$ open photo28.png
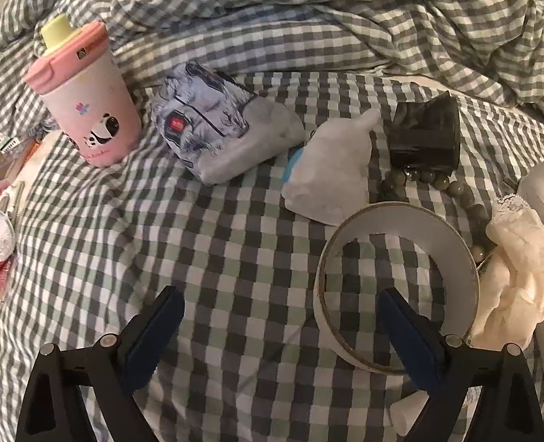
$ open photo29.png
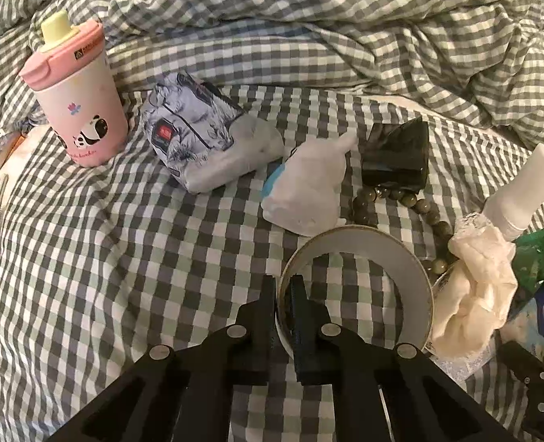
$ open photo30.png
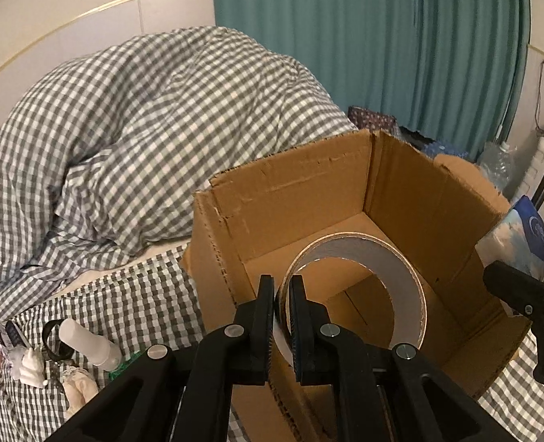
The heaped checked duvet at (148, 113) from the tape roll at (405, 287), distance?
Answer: 38 cm
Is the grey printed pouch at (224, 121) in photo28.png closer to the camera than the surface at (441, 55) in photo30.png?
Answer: yes
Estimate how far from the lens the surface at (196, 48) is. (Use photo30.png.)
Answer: 35 cm
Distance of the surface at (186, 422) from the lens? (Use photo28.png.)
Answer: 9 cm
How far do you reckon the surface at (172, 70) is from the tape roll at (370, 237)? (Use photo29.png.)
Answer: 25 cm
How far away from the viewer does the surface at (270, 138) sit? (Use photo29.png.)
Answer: 17 cm
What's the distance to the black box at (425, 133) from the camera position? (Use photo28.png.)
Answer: 13 cm
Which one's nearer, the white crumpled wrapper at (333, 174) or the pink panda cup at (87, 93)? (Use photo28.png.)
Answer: the white crumpled wrapper
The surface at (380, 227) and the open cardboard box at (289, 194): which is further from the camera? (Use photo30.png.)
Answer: the surface at (380, 227)
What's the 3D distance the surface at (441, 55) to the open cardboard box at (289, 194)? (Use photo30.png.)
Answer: 203 cm
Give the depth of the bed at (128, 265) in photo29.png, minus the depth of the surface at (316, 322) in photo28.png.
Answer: 3 cm
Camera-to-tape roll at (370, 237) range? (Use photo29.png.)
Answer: 14 cm
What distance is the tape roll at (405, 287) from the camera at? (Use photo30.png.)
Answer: 13 cm
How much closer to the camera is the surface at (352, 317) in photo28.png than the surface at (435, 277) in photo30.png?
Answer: 15 cm
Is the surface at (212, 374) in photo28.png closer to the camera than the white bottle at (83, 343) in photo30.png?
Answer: yes
